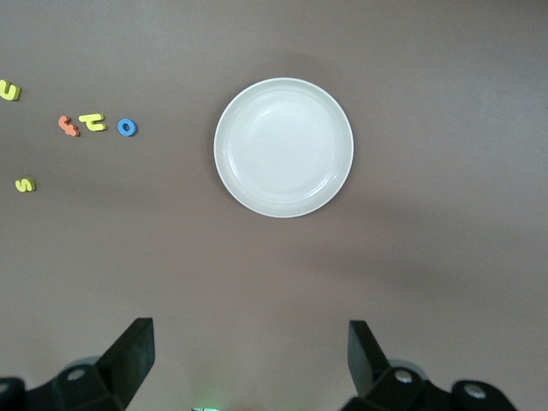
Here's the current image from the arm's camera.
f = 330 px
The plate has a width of 0.198 metres.
